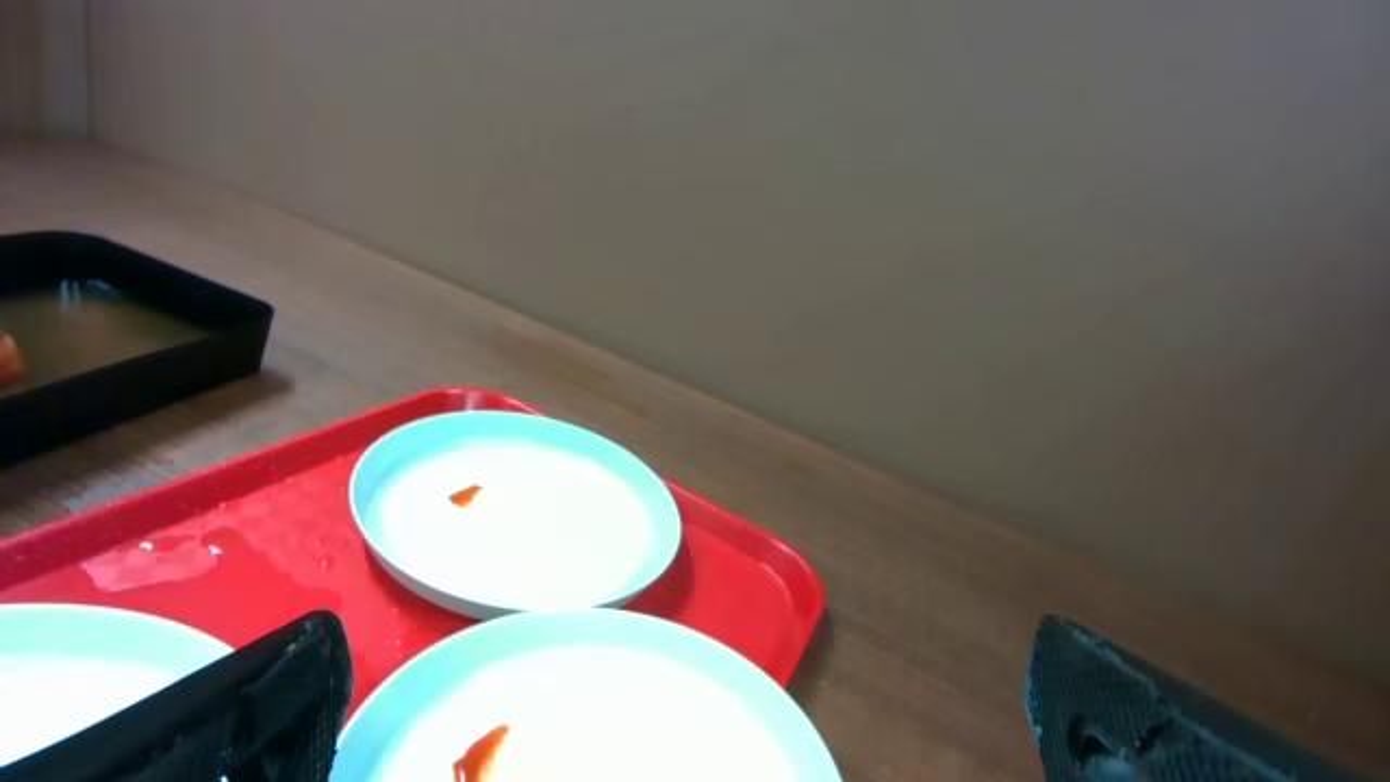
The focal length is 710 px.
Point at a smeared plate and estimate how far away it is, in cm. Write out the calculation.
Pixel: (630, 702)
Opposite edges: (370, 696), (787, 696)
Apparent size = 787 - 370 = 417 px
Real size ~ 17.2 cm
Depth = focal length * real size / apparent size = 710 * 17.2 / 417 = 29.3 cm
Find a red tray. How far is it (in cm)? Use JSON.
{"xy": [224, 552], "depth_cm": 33.1}
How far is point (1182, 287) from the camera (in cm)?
51.7
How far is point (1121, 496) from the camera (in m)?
0.574
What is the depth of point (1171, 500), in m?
0.562
